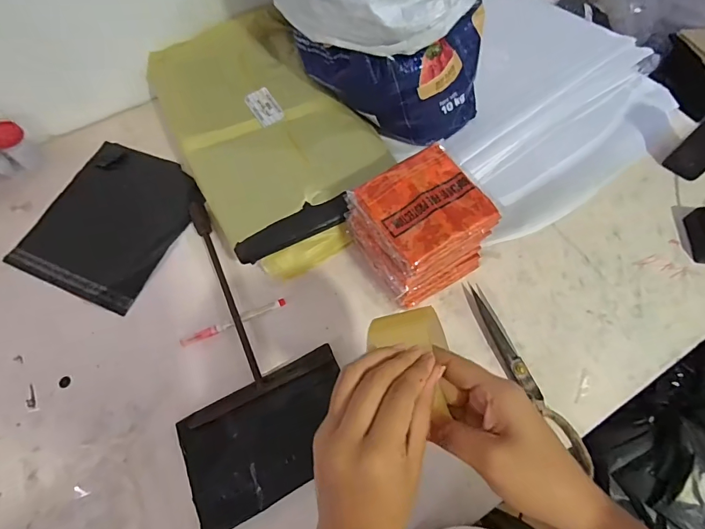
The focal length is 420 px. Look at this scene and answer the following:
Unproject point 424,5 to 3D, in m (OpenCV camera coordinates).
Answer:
(0.083, -0.297, 0.466)

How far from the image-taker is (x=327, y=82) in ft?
1.989

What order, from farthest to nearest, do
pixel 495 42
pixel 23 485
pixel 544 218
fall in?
1. pixel 495 42
2. pixel 544 218
3. pixel 23 485

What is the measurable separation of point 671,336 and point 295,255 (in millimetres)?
523

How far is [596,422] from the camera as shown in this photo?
498 millimetres

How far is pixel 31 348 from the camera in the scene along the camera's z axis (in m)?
0.554

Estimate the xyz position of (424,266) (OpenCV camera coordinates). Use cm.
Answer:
(8.2, 0.2, 46.6)

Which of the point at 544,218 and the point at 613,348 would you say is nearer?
the point at 613,348

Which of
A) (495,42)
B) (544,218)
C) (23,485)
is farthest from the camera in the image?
(495,42)

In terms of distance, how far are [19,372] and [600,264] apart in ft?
2.576

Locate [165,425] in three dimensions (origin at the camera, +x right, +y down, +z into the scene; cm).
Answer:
(-22.1, 19.0, 50.8)

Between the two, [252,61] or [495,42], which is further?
[495,42]

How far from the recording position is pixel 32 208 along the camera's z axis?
0.645 meters

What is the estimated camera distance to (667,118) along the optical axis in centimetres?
68.9

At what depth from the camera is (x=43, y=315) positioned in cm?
57.0

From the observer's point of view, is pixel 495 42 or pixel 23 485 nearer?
pixel 23 485

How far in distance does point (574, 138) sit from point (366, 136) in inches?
13.94

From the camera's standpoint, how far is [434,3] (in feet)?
1.516

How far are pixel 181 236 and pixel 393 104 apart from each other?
0.363 metres

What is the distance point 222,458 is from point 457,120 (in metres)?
0.575

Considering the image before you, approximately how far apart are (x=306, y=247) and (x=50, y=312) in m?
0.353

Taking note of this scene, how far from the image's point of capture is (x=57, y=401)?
526 millimetres

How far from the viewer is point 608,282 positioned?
1.889ft
